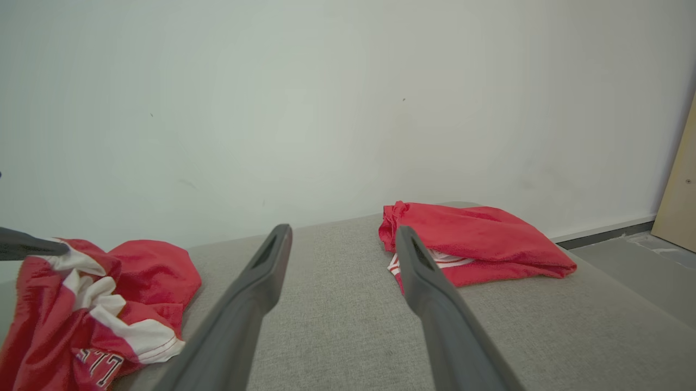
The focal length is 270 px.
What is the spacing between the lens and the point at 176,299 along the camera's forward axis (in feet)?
0.957

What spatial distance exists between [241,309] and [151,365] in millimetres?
249

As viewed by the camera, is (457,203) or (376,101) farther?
(376,101)

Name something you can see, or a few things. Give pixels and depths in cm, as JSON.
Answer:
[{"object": "garment", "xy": [136, 271], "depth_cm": 28.2}]

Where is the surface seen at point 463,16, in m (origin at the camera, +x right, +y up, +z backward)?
(0.253, 0.443, -0.580)

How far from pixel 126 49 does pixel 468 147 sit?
2.604ft

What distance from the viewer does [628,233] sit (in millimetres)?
874

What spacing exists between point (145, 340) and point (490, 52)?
31.56 inches

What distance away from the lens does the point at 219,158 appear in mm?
621

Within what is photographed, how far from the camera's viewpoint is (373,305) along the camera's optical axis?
27.8 cm

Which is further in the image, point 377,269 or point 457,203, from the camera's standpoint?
point 457,203

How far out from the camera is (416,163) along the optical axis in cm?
67.9

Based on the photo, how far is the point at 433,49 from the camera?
1.956ft

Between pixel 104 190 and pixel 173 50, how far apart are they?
14.23 inches

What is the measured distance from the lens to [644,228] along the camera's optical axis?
34.22 inches

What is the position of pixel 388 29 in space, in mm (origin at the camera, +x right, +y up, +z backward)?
(87, 407, -574)

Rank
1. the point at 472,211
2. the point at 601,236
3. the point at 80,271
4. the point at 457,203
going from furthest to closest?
the point at 601,236, the point at 457,203, the point at 472,211, the point at 80,271

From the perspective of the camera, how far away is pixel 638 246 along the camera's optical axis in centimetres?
84.5
